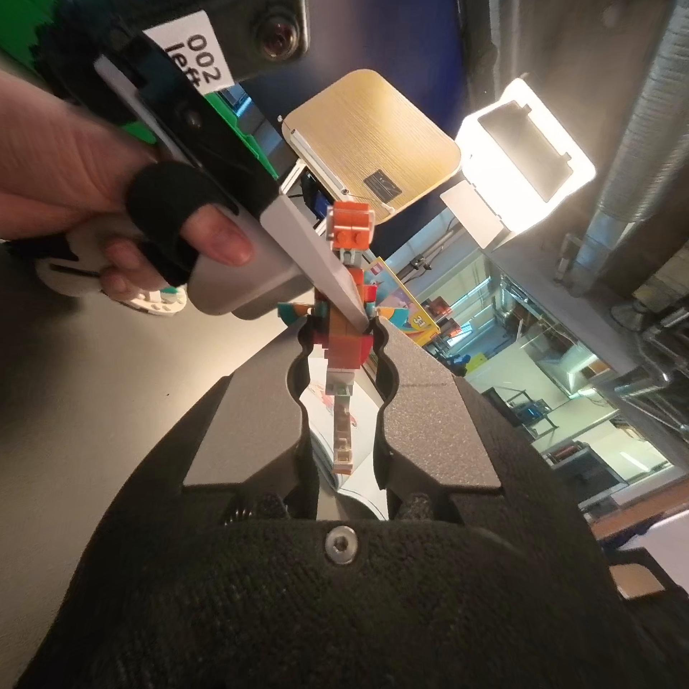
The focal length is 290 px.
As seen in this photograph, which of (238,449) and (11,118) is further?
(11,118)

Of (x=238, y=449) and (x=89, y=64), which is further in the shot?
(x=89, y=64)

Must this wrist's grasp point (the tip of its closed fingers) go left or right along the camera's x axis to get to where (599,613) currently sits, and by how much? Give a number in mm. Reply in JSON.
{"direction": "right", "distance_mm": 40}

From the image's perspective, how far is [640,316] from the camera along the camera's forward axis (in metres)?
3.466

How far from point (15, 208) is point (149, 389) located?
9.2 cm

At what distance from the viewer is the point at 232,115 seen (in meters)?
0.481

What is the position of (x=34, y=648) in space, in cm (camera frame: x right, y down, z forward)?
(-8.3, 8.2, 7.8)

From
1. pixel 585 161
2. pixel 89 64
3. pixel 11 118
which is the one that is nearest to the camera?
pixel 11 118

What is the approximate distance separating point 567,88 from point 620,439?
5.205m

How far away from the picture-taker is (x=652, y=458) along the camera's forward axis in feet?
14.979

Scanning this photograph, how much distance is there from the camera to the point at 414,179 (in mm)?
526

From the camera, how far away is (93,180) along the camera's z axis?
0.107 m

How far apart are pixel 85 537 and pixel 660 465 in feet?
22.597

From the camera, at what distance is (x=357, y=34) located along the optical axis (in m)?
1.221

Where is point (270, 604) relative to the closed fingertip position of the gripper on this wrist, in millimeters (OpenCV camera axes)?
(-11, 53, -110)

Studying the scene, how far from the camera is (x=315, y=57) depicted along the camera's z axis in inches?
48.01

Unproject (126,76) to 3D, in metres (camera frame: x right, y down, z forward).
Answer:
(-0.083, -0.102, 0.110)

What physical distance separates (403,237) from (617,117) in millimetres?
2211

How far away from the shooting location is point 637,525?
11.790ft

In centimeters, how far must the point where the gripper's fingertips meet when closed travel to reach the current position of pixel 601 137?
401.4

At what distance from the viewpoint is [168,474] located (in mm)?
66

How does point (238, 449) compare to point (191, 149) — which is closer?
point (238, 449)

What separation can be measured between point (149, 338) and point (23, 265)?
63 mm

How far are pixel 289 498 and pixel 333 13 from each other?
1.703m

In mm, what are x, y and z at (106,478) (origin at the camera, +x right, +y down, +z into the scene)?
(-94, 53, 114)

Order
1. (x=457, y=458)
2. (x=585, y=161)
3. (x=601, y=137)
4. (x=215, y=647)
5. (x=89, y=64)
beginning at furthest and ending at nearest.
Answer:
(x=601, y=137)
(x=585, y=161)
(x=89, y=64)
(x=457, y=458)
(x=215, y=647)

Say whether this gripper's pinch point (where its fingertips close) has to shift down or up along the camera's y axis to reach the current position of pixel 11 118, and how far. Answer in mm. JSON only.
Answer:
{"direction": "up", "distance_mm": 61}
